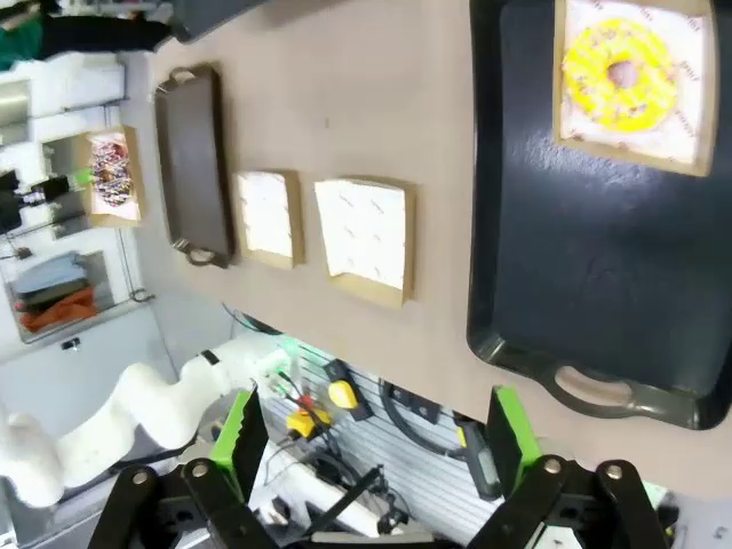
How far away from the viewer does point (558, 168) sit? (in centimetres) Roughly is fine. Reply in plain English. The range from the camera to point (558, 168) is 33 cm.
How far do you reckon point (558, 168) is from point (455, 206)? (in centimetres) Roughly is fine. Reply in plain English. Between point (558, 168) and point (455, 206), the distance is 12 cm.
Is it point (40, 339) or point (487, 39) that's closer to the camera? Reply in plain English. Of point (40, 339) and point (487, 39), the camera is closer to point (487, 39).
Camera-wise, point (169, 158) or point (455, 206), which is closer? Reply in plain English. Of point (169, 158) and point (455, 206), the shallower in depth is point (455, 206).
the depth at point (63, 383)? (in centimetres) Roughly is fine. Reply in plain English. The range from the camera to point (63, 383) is 340 cm.
